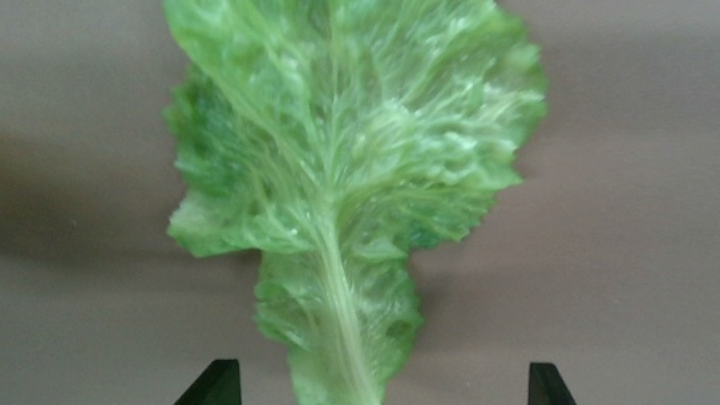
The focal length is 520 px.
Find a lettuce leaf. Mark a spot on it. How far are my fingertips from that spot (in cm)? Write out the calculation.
Where the fingertips would meet: pixel (389, 376), depth ≈ 16.4 cm
Lettuce leaf: pixel (343, 186), depth ≈ 15.8 cm
Ahead = object depth − fingertip depth = 15.8 − 16.4 = -0.6 cm
Right of the fingertips ≈ -1.4 cm
Down from the fingertips ≈ -6.1 cm
Straight-line distance = √(ahead² + right² + down²) = √((-0.6)² + (-1.4)² + (-6.1)²) = 6.3 cm
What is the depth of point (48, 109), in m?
0.168
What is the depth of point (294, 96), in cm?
14.9
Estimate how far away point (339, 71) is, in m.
0.152
